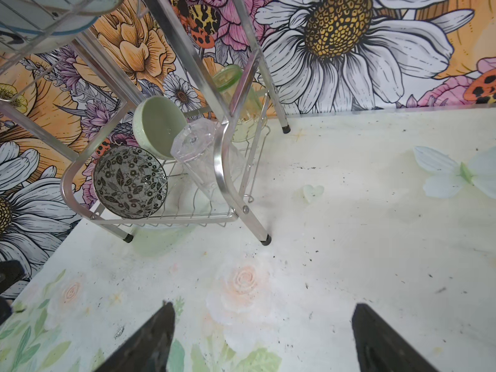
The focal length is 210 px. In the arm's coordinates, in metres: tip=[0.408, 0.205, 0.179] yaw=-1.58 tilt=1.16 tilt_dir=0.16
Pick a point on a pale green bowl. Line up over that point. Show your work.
Pale green bowl: pixel (159, 121)
Spot straight below the gripper: (322, 346)
Offset right in the picture ≈ -0.234 m
Offset up in the picture ≈ 0.343 m
Picture right, in the arm's axes = (cos(yaw), sin(yaw)) = (cos(-1.58), sin(-1.58)) = (-0.009, -1.000)
Picture up, in the arm's axes = (-sin(yaw), cos(yaw)) = (1.000, -0.009)
Move = offset right · picture right + offset up · picture up = -0.234 · (-0.009, -1.000) + 0.343 · (1.000, -0.009) = (0.345, 0.231) m
Goal = tip + move = (0.408, 0.205) + (0.345, 0.231) = (0.753, 0.436) m
Distance to move = √(0.345² + 0.231²) = 0.415 m
Lined up before the move (within 0.02 m)? 0.415 ≥ 0.02, so no
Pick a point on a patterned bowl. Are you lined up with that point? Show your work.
Patterned bowl: pixel (128, 176)
Spot straight below the gripper: (322, 346)
Offset right in the picture ≈ -0.297 m
Offset up in the picture ≈ 0.253 m
Picture right, in the arm's axes = (cos(yaw), sin(yaw)) = (cos(-1.58), sin(-1.58)) = (-0.009, -1.000)
Picture up, in the arm's axes = (-sin(yaw), cos(yaw)) = (1.000, -0.009)
Move = offset right · picture right + offset up · picture up = -0.297 · (-0.009, -1.000) + 0.253 · (1.000, -0.009) = (0.256, 0.295) m
Goal = tip + move = (0.408, 0.205) + (0.256, 0.295) = (0.664, 0.500) m
Distance to move = √(0.256² + 0.295²) = 0.391 m
Lined up (within 0.02 m)? 0.391 ≥ 0.02, so no
